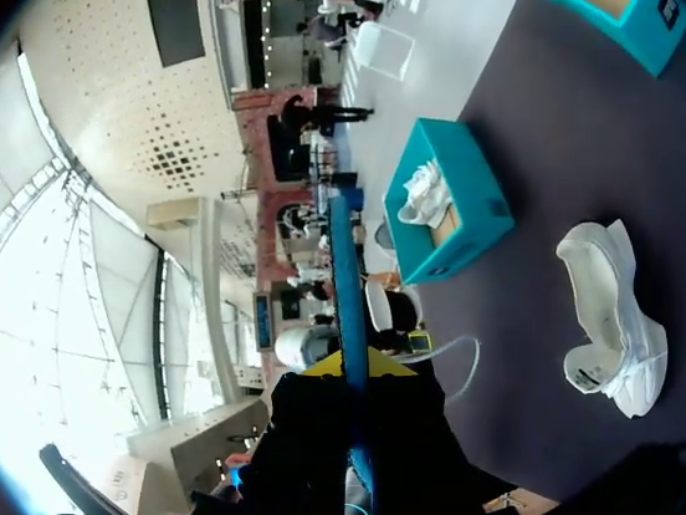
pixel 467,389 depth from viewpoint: 65 cm
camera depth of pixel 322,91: 564 cm
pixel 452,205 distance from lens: 67 cm
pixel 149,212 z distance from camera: 646 cm
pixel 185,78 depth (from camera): 474 cm
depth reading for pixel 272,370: 689 cm
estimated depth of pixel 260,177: 644 cm
